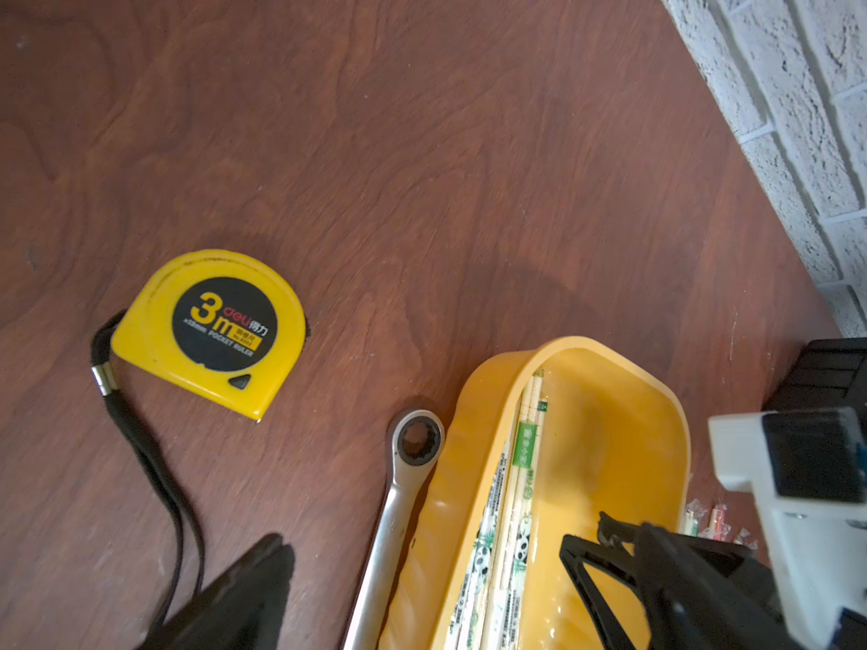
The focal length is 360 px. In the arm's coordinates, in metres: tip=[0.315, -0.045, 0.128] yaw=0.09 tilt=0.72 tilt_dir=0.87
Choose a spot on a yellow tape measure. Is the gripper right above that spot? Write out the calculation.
Yellow tape measure: pixel (213, 323)
Spot straight below the gripper: (355, 435)
Gap right in the picture ≈ -0.060 m
Gap up in the picture ≈ 0.054 m
Picture right, in the arm's axes = (cos(yaw), sin(yaw)) = (cos(0.09), sin(0.09)) = (0.996, 0.090)
Picture up, in the arm's axes = (-sin(yaw), cos(yaw)) = (-0.090, 0.996)
Move = gap right × picture right + gap up × picture up = -0.060 × (0.996, 0.090) + 0.054 × (-0.090, 0.996) = (-0.065, 0.048) m
New position = tip + move = (0.315, -0.045) + (-0.065, 0.048) = (0.250, 0.003) m
Distance to move = √((-0.065)² + 0.048²) = 0.081 m
Lined up (within 0.02 m)? 0.081 ≥ 0.02, so no
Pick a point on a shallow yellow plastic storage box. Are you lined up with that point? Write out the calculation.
Shallow yellow plastic storage box: pixel (614, 448)
Spot straight below the gripper: (355, 435)
Gap right in the picture ≈ 0.191 m
Gap up in the picture ≈ -0.032 m
Picture right, in the arm's axes = (cos(yaw), sin(yaw)) = (cos(0.09), sin(0.09)) = (0.996, 0.090)
Picture up, in the arm's axes = (-sin(yaw), cos(yaw)) = (-0.090, 0.996)
Move = gap right × picture right + gap up × picture up = 0.191 × (0.996, 0.090) + (-0.032) × (-0.090, 0.996) = (0.193, -0.015) m
New position = tip + move = (0.315, -0.045) + (0.193, -0.015) = (0.508, -0.060) m
Distance to move = √(0.193² + (-0.015)²) = 0.194 m
Lined up (within 0.02 m)? 0.194 ≥ 0.02, so no
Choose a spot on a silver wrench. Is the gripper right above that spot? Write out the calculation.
Silver wrench: pixel (416, 429)
Spot straight below the gripper: (355, 435)
Gap right in the picture ≈ 0.034 m
Gap up in the picture ≈ -0.002 m
Picture right, in the arm's axes = (cos(yaw), sin(yaw)) = (cos(0.09), sin(0.09)) = (0.996, 0.090)
Picture up, in the arm's axes = (-sin(yaw), cos(yaw)) = (-0.090, 0.996)
Move = gap right × picture right + gap up × picture up = 0.034 × (0.996, 0.090) + (-0.002) × (-0.090, 0.996) = (0.034, 0.001) m
New position = tip + move = (0.315, -0.045) + (0.034, 0.001) = (0.349, -0.044) m
Distance to move = √(0.034² + 0.001²) = 0.034 m
Lined up (within 0.02 m)? 0.034 ≥ 0.02, so no
